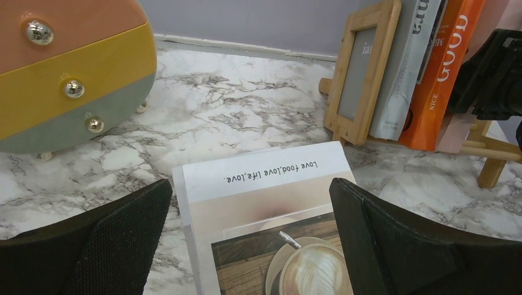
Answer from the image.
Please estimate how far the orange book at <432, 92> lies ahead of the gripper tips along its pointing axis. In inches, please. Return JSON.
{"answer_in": 8}
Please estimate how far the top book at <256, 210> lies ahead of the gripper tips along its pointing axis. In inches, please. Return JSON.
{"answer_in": 1}
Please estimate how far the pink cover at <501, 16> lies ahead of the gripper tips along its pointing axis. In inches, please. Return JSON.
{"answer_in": 10}
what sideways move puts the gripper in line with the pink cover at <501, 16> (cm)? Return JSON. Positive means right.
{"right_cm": 31}
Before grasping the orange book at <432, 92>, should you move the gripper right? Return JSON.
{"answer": true}
